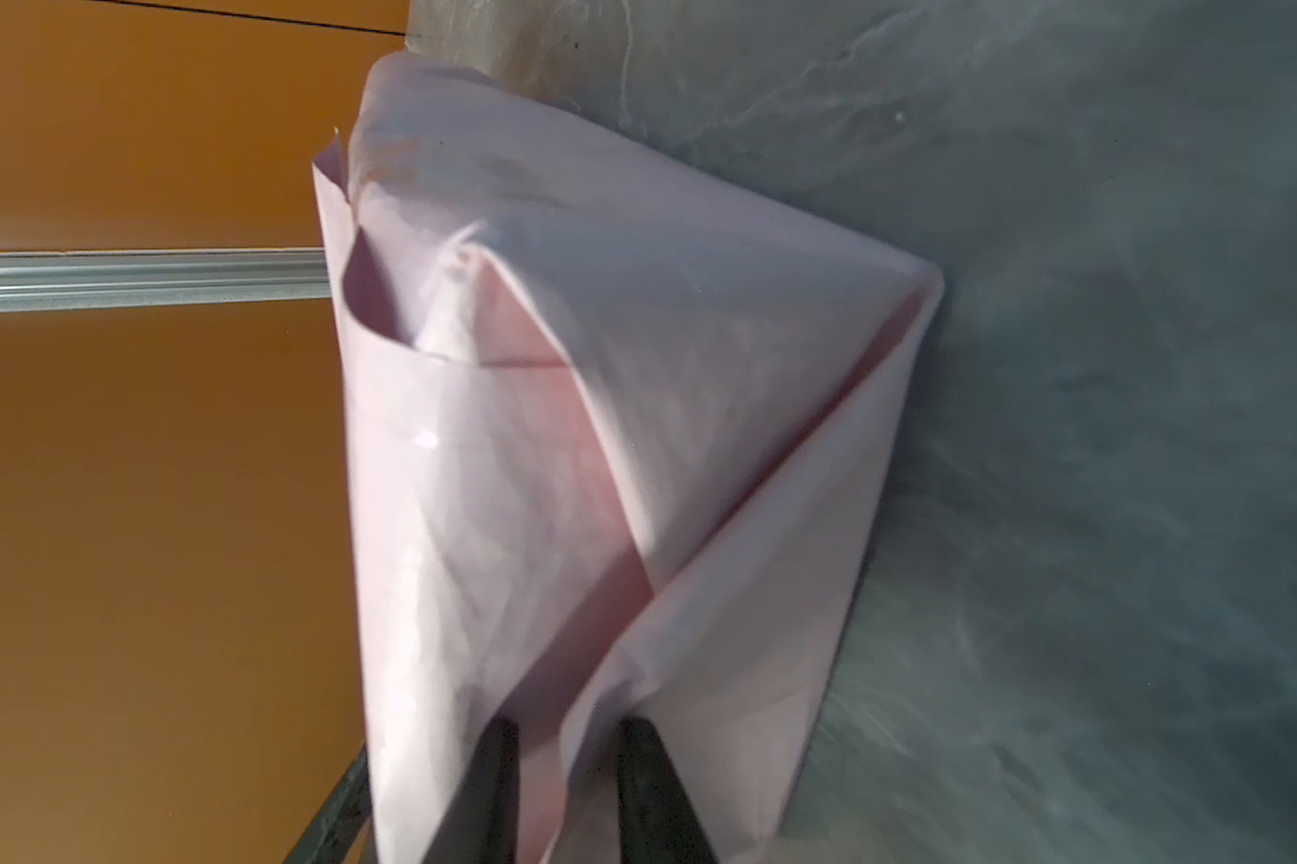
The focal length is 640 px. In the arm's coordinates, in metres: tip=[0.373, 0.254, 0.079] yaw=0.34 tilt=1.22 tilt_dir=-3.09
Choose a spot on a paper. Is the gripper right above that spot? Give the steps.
Paper: pixel (563, 385)
Where the gripper would land: (560, 751)
Error right in the picture: about 0.000 m
Error up in the picture: about 0.052 m
Picture right, in the arm's axes = (cos(yaw), sin(yaw)) = (cos(0.34), sin(0.34)) = (0.943, 0.333)
Picture up, in the arm's axes = (-sin(yaw), cos(yaw)) = (-0.333, 0.943)
Move = error right * picture right + error up * picture up = 0.000 * (0.943, 0.333) + 0.052 * (-0.333, 0.943) = (-0.017, 0.049) m
Target = tip + move = (0.373, 0.254) + (-0.017, 0.049) = (0.356, 0.303) m
Length of the move = sqrt((-0.017)^2 + 0.049^2) = 0.052 m
Lined up (within 0.02 m)? 0.052 >= 0.02, so no
